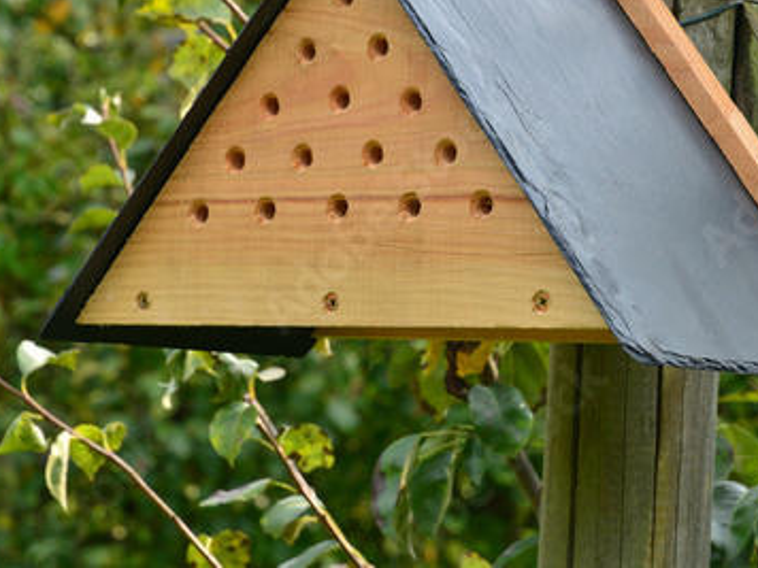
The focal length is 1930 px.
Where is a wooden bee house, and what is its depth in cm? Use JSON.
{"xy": [467, 169], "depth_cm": 93.8}
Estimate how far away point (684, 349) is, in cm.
85.4
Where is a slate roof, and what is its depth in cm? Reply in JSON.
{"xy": [554, 149], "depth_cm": 91.0}
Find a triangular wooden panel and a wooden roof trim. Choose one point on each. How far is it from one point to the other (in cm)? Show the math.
Triangular wooden panel: pixel (343, 192), depth ≈ 98.6 cm
Wooden roof trim: pixel (733, 137), depth ≈ 96.9 cm
Gap in the image plane ≈ 19.9 cm
Depth gap = 98.6 − 96.9 = 1.7 cm
Straight-line distance = √(gap in the image plane² + depth gap²) = √(19.9² + 1.7²) = 20.0 cm
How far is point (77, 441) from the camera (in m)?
1.318
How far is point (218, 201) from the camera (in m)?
1.040
